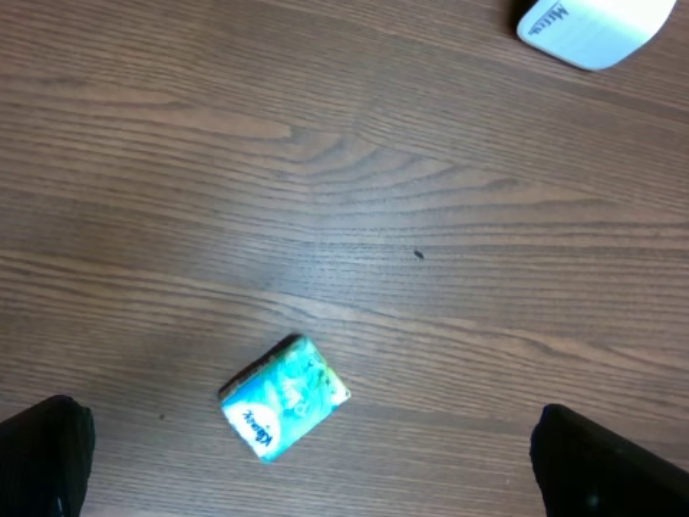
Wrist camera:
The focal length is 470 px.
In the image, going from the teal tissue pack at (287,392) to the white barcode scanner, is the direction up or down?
Up
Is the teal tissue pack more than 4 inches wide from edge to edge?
No
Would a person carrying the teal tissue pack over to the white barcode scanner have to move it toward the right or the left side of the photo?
Right
